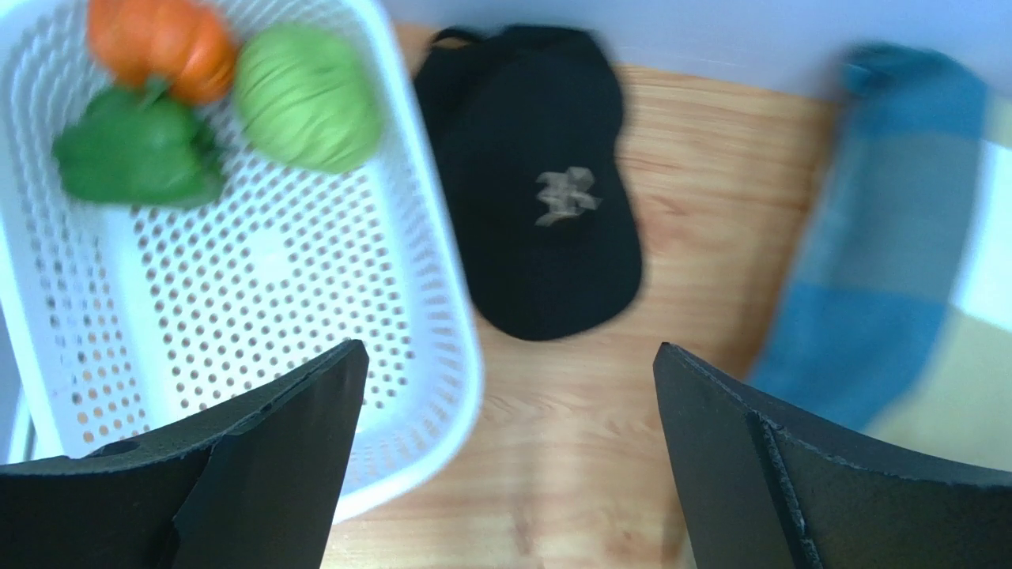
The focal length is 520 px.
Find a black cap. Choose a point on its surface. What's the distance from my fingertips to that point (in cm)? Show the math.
Where the fingertips would meet: pixel (510, 354), depth ≈ 14.9 cm
Black cap: pixel (518, 92), depth ≈ 35.3 cm
Forward = object depth - fingertip depth = 35.3 - 14.9 = 20.4 cm
Right of the fingertips ≈ 0.4 cm
Down from the fingertips ≈ -15.5 cm
Distance = √(forward² + right² + down²) = √(20.4² + 0.4² + (-15.5)²) = 25.6 cm
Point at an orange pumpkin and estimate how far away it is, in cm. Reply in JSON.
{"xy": [156, 38], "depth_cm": 29.0}
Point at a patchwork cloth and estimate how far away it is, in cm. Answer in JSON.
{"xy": [887, 354], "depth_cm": 36.0}
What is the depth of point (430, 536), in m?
0.395
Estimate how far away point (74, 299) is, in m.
0.319
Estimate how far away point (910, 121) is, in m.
0.407
